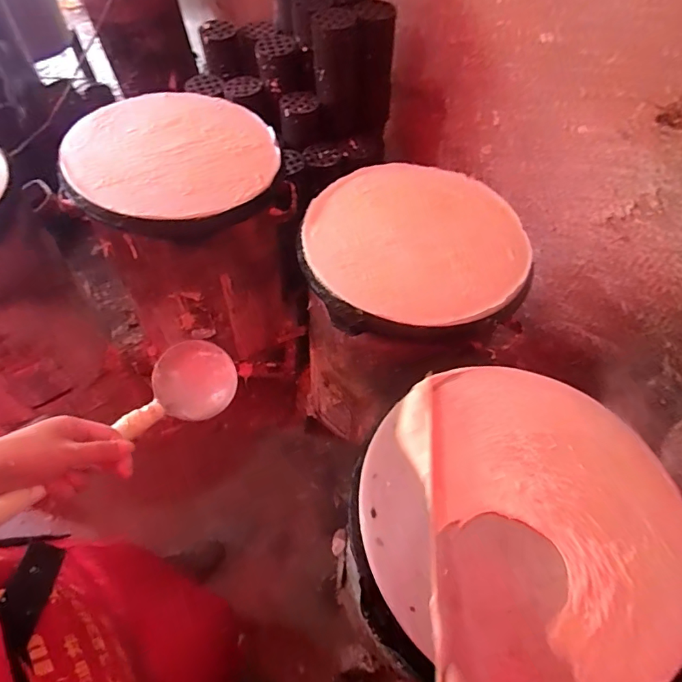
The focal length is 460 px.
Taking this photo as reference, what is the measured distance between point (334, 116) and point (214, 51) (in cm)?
34.9

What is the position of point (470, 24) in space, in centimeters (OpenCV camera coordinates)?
(31.9, -77.8, 112.3)

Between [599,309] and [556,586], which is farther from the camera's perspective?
[599,309]

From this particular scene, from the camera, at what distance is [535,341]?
1.460 m

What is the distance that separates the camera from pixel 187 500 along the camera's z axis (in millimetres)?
1344

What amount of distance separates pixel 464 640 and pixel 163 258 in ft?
2.521

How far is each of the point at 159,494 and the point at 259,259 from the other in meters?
0.818

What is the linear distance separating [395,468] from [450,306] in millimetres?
266

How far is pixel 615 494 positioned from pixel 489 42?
3.515 ft

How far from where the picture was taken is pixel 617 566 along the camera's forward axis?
497 mm

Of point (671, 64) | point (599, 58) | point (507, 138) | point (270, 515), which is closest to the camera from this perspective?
point (671, 64)

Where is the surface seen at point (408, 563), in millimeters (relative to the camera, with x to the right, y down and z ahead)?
(72, 238, 488)

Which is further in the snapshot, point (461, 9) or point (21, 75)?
point (461, 9)

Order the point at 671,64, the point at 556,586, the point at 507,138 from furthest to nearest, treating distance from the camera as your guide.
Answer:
the point at 507,138 → the point at 671,64 → the point at 556,586

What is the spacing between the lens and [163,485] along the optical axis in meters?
1.351

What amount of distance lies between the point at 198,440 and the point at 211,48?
1.097 m

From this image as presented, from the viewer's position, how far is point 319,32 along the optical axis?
3.468ft

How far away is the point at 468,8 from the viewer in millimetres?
1108

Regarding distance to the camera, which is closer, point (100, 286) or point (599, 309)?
point (599, 309)

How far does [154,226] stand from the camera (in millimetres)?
764

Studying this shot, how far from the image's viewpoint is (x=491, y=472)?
547 millimetres

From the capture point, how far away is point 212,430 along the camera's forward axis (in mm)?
1448

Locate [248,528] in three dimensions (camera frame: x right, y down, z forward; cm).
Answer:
(-26.4, 53.9, 131.0)
